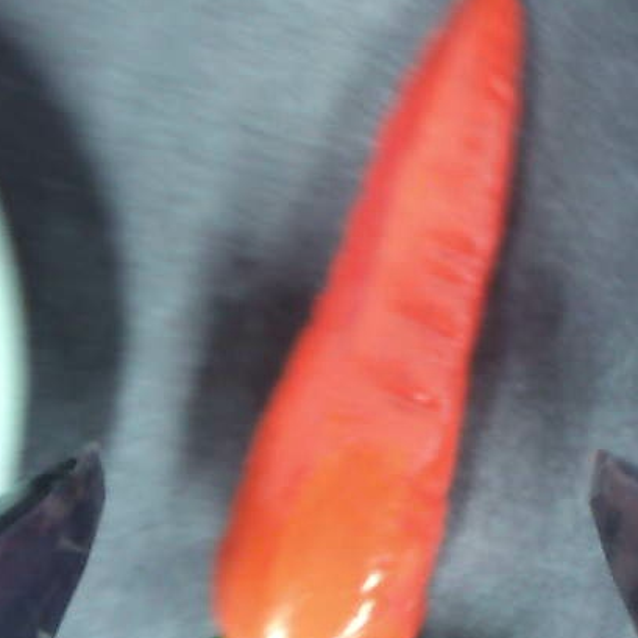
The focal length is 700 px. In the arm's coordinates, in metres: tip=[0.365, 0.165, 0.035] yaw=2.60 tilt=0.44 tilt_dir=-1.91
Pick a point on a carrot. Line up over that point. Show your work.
Carrot: pixel (378, 401)
Where the gripper would land: (350, 470)
Error right in the picture ≈ 0.006 m
Error up in the picture ≈ 0.014 m
Picture right, in the arm's axes = (cos(yaw), sin(yaw)) = (cos(2.60), sin(2.60)) = (-0.857, 0.516)
Picture up, in the arm's axes = (-sin(yaw), cos(yaw)) = (-0.516, -0.857)
Move = error right · picture right + error up · picture up = 0.006 · (-0.857, 0.516) + 0.014 · (-0.516, -0.857) = (-0.012, -0.009) m
New position = tip + move = (0.365, 0.165) + (-0.012, -0.009) = (0.353, 0.156) m
Length of the move = √((-0.012)² + (-0.009)²) = 0.015 m
Lined up to begin with (within 0.02 m)? 0.015 < 0.02, so yes
